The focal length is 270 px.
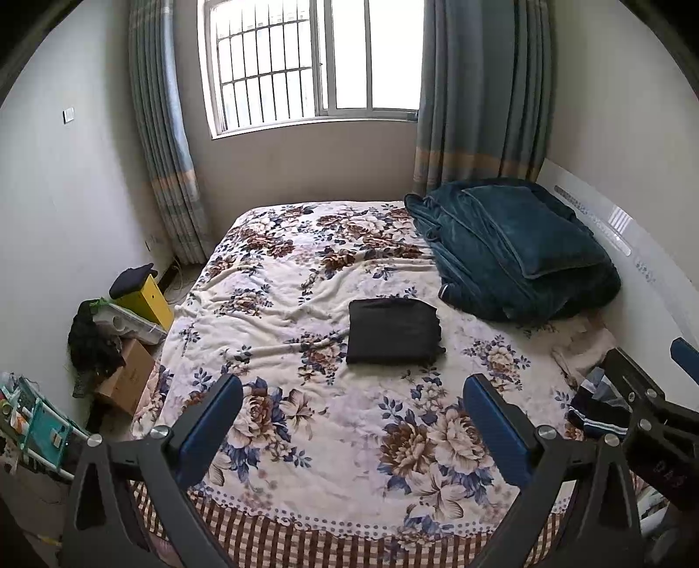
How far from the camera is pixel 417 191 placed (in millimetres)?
1549

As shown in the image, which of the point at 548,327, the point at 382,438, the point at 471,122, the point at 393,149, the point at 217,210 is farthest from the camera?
the point at 217,210

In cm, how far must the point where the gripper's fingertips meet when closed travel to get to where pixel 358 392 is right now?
59.7

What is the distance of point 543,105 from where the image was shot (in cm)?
100.8

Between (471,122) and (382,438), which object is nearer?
(382,438)

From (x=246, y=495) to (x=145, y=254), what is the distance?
184.9cm

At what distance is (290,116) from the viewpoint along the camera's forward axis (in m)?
1.504

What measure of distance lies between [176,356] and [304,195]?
1313 mm

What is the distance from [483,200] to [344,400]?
3.306 ft

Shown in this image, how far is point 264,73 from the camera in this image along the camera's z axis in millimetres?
1272

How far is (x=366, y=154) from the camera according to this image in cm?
149.4

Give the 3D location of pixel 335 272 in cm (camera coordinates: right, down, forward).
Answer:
(-6.2, -9.4, 103.6)

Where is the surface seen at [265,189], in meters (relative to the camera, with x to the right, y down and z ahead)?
(-0.589, -0.733, 1.667)

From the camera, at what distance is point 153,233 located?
1.612m

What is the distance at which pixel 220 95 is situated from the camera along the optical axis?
1.313 metres

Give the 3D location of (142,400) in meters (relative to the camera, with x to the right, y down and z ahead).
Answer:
(-0.692, 0.342, 0.637)

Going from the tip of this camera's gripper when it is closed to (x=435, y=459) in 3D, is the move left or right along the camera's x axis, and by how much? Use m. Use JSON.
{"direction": "right", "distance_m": 0.201}

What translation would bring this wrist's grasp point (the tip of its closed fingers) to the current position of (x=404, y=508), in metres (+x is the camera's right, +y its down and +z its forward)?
(0.118, 0.435, 0.321)

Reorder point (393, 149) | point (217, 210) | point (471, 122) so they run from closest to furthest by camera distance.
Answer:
point (471, 122) → point (393, 149) → point (217, 210)

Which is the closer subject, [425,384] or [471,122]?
[425,384]

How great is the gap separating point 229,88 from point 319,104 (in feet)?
2.296

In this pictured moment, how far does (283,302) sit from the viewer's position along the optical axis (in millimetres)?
924

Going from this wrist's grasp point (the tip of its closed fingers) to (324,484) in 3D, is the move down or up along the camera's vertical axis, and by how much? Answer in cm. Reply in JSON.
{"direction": "down", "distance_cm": 38.9}

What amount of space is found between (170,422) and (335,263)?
83.3 cm

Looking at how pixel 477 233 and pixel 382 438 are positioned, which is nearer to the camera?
pixel 382 438

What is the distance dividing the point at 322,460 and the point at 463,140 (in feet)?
5.484

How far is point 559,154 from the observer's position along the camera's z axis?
1.080 meters
